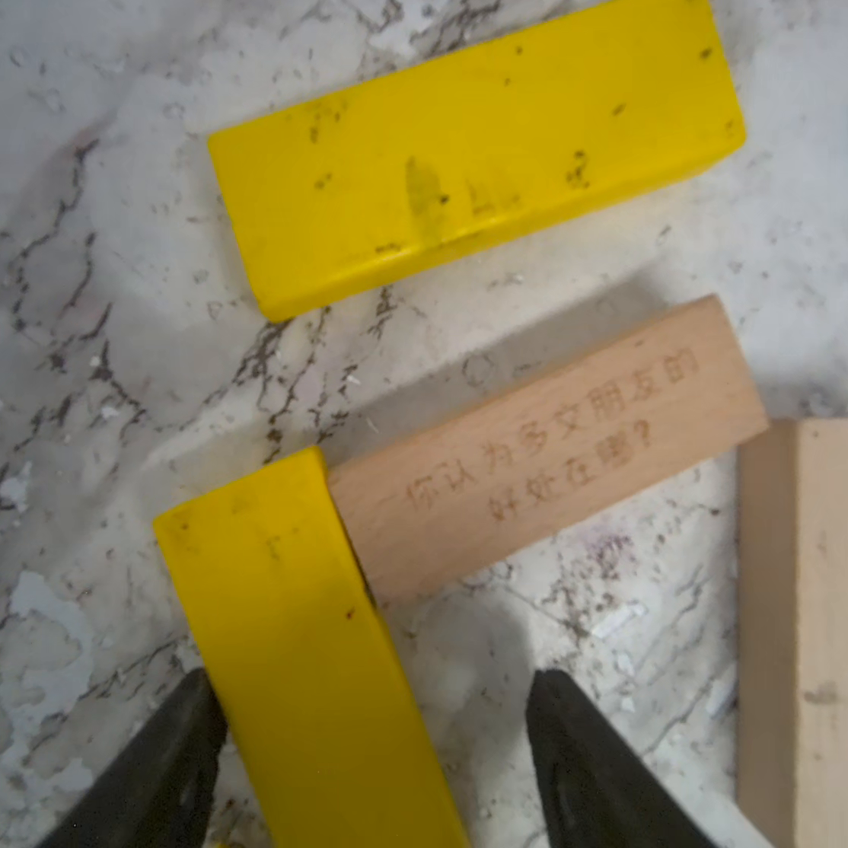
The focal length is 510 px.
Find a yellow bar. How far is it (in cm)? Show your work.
Pixel: (407, 170)
Endpoints: (235, 231), (725, 63)
Size in the image = sqrt((725 - 235)^2 + (231 - 63)^2) = 518 px
Real size: about 8.9 cm
Distance = focal length * real size / size in the image = 510 * 8.9 / 518 = 8.8 cm
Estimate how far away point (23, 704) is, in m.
0.10
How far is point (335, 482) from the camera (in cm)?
8.3
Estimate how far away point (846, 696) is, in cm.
8.9
